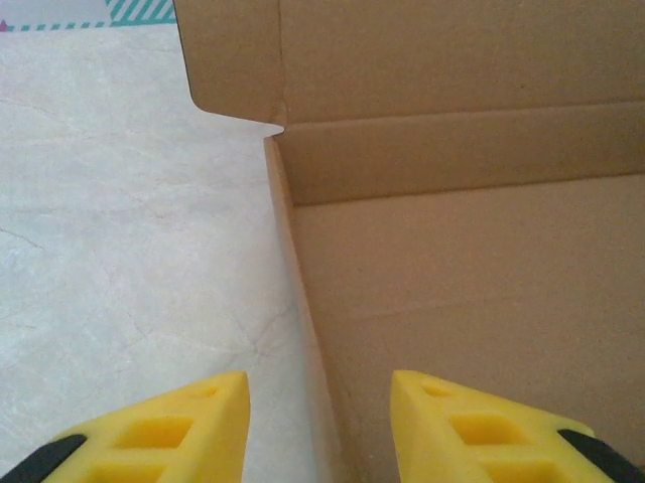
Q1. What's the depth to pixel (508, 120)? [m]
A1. 0.215 m

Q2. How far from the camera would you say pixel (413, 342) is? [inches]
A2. 7.5 in

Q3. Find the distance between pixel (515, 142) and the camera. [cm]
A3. 22.6 cm

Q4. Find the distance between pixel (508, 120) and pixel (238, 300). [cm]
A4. 17.4 cm

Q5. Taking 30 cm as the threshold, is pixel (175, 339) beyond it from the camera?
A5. nope

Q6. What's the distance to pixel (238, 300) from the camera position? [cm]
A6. 19.9 cm

